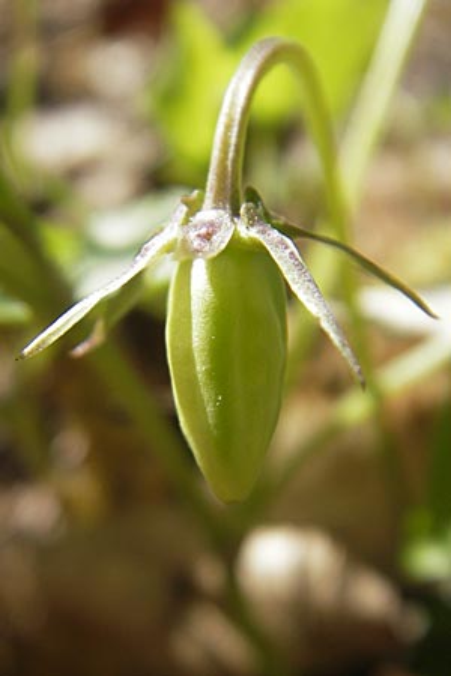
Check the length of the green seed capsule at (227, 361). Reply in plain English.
1.1 cm or so.
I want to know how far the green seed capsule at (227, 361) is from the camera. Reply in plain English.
Somewhere near 7.6 cm.
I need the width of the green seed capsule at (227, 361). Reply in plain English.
Somewhere near 0.5 cm.
